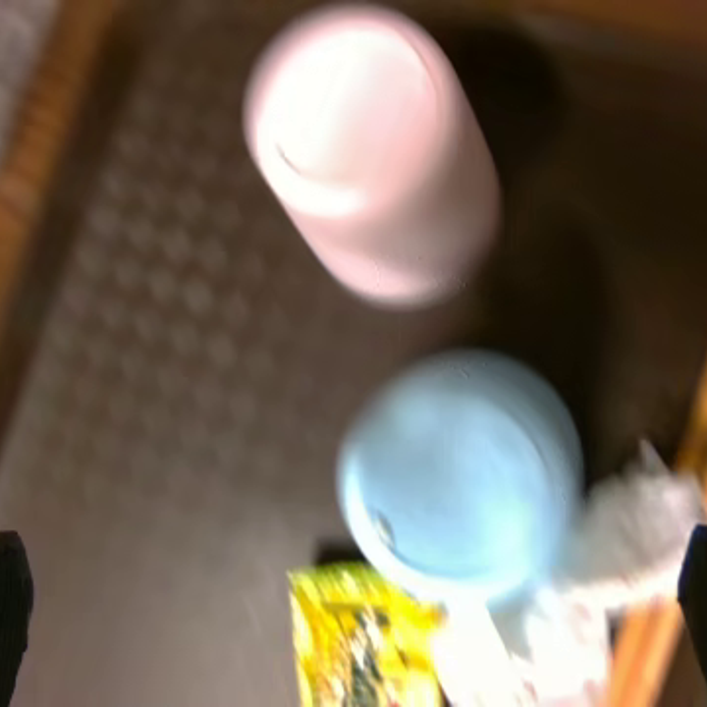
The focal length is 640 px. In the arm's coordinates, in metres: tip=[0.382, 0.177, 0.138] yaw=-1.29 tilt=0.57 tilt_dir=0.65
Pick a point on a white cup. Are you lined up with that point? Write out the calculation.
White cup: at (370, 154)
Spot straight below the gripper: (415, 521)
Error right in the image ≈ -0.012 m
Error up in the image ≈ 0.092 m
Image right, in the arm's axes = (cos(yaw), sin(yaw)) = (cos(-1.29), sin(-1.29)) = (0.277, -0.961)
Image up, in the arm's axes = (-sin(yaw), cos(yaw)) = (0.961, 0.277)
Move = error right × image right + error up × image up = -0.012 × (0.277, -0.961) + 0.092 × (0.961, 0.277) = (0.085, 0.037) m
Goal = tip + move = (0.382, 0.177) + (0.085, 0.037) = (0.467, 0.214) m
Distance to move = √(0.085² + 0.037²) = 0.093 m
Lined up (within 0.02 m)? 0.093 ≥ 0.02, so no
